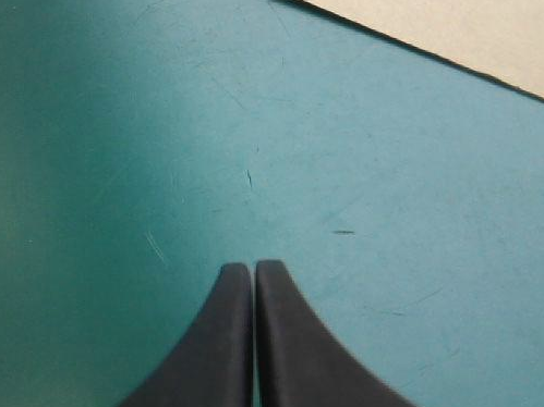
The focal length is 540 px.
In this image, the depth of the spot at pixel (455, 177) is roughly 261mm.
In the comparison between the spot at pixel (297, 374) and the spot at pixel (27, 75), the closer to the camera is the spot at pixel (297, 374).
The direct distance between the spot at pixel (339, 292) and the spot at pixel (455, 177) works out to 79mm.
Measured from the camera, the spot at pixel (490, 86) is 278mm away.
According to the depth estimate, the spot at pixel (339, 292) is 244mm from the camera.
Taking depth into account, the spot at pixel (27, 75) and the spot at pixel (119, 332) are 149mm apart.
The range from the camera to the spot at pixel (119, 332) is 238mm.
